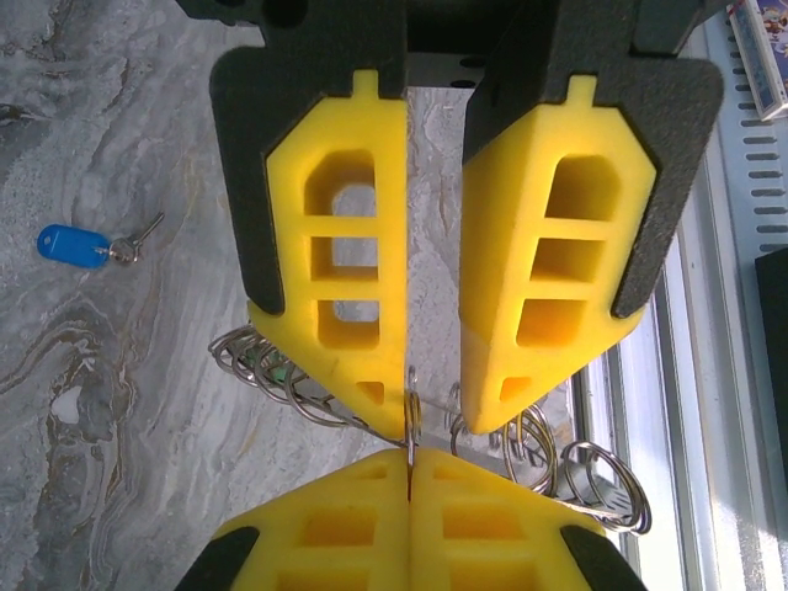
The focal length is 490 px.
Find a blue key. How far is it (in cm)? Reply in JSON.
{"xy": [78, 246], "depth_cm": 29.2}
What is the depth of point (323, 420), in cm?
26.1
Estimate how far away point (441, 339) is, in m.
0.273
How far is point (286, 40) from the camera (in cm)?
6.1
